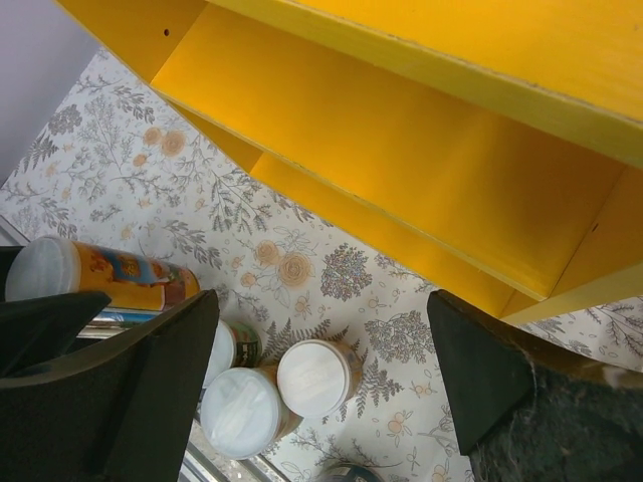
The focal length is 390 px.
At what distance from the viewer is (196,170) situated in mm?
521

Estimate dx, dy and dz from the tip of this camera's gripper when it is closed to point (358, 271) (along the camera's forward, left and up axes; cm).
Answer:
(28.0, -3.7, -1.0)

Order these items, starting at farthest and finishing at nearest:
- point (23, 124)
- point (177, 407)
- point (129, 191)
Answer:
1. point (23, 124)
2. point (129, 191)
3. point (177, 407)

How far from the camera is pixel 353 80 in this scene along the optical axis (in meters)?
0.26

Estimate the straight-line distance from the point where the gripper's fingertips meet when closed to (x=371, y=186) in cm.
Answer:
11.1

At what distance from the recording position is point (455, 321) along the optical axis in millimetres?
115

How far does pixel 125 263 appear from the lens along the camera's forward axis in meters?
0.32

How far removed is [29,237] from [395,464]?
1.925ft

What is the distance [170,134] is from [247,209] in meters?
0.18

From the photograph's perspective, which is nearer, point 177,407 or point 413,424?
point 177,407

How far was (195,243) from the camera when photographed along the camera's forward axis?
49.5cm

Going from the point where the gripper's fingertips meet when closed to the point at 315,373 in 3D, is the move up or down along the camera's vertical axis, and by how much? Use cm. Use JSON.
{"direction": "down", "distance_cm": 9.2}

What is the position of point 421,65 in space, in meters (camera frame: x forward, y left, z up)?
(0.087, -0.022, 0.040)

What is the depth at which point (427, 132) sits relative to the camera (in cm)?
24.0

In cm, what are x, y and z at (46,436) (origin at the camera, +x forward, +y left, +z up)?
(6.0, 4.3, -2.9)

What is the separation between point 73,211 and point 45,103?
0.24 meters

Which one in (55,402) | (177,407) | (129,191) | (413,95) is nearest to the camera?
(55,402)

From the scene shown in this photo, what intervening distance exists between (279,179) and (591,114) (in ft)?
1.36

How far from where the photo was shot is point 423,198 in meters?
0.23

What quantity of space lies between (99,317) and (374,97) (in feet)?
0.85

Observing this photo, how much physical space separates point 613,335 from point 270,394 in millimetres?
311

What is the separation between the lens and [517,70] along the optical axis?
0.07 meters

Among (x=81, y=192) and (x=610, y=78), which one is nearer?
(x=610, y=78)

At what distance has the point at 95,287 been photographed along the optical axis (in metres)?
0.29

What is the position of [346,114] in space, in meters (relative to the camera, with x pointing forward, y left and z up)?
(0.258, -0.014, 0.086)

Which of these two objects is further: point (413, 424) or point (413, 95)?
point (413, 424)

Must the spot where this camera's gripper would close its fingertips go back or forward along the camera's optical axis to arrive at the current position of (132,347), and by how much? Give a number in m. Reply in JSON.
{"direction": "back", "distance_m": 0.061}
